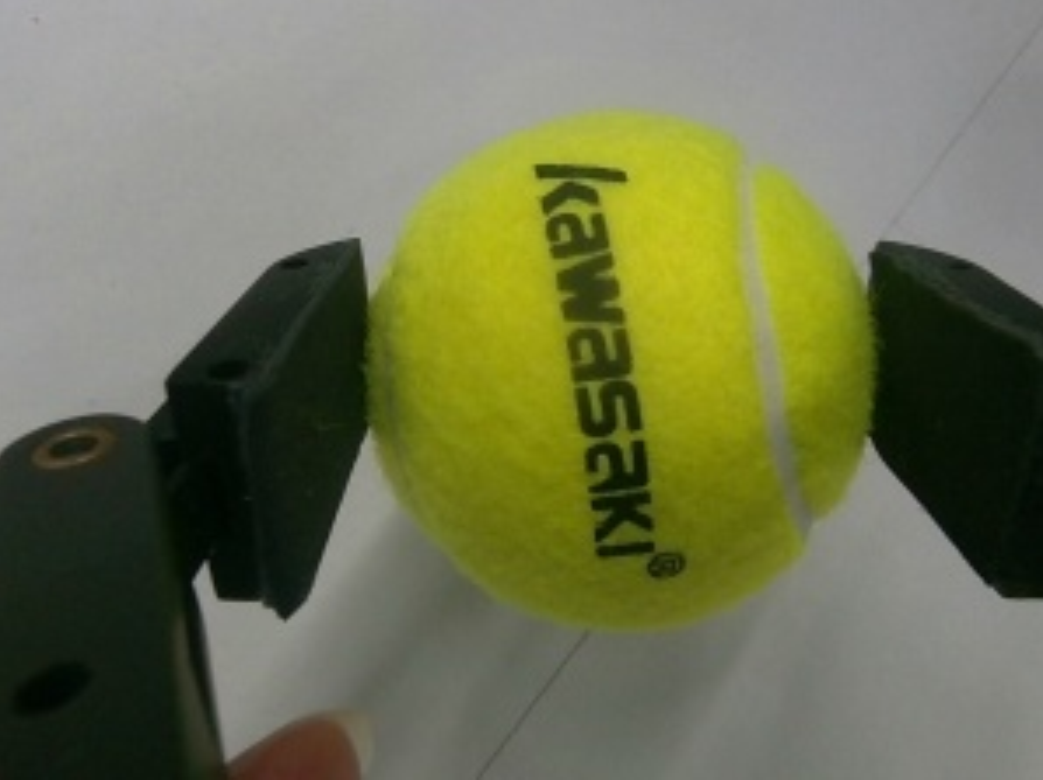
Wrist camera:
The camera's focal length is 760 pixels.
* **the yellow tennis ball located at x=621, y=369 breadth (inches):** 2.2
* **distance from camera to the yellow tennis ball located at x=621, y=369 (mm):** 68
